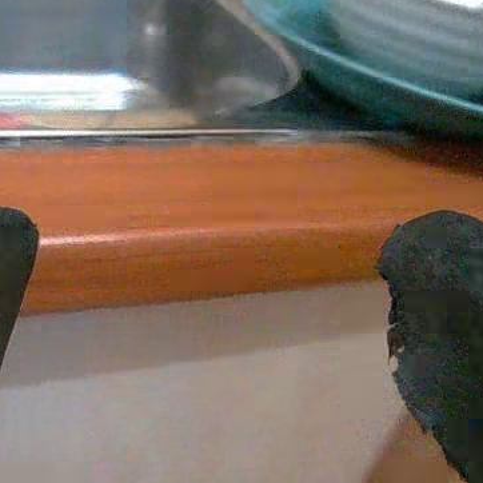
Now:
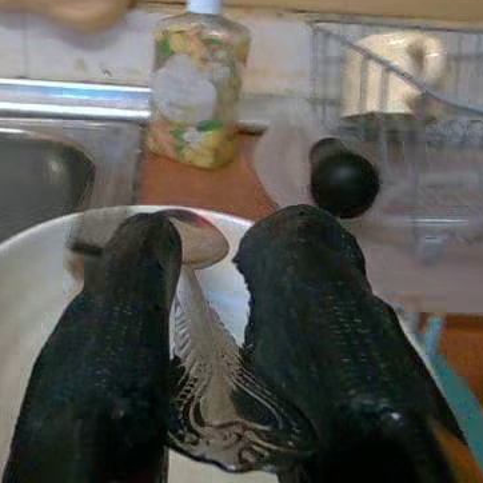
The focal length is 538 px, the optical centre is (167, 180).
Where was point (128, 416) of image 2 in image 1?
on the gripper
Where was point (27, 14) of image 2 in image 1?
out of view
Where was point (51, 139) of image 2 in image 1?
out of view
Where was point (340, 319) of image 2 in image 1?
on the gripper
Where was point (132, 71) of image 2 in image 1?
out of view
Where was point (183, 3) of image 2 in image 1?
out of view
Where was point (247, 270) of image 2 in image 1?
on the gripper
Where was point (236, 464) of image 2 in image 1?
on the gripper
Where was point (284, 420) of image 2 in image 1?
on the gripper
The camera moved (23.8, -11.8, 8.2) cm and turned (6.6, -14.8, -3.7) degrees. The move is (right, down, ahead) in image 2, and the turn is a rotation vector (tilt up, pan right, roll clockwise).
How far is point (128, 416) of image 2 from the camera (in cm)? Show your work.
Match in image 1: it moves with the camera, so can't triangulate
Depth by eye: about 5.6 cm
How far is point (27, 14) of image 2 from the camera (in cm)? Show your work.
Match in image 1: out of view, so can't triangulate
Depth by eye: about 54.6 cm
